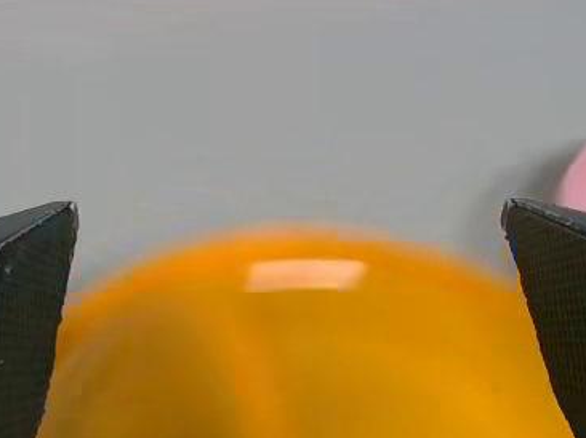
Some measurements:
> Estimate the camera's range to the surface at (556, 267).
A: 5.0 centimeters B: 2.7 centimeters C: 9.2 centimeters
C: 9.2 centimeters
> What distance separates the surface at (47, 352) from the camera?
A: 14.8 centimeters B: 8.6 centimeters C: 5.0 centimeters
B: 8.6 centimeters
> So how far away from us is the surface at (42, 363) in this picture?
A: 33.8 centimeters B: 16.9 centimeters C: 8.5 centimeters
C: 8.5 centimeters
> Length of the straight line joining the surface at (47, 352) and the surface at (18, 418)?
1.2 centimeters
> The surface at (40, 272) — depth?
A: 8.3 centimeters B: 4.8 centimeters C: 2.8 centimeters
A: 8.3 centimeters
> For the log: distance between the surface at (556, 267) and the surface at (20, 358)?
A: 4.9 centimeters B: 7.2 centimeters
B: 7.2 centimeters
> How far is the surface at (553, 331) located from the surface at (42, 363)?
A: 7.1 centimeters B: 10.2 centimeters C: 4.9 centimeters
A: 7.1 centimeters
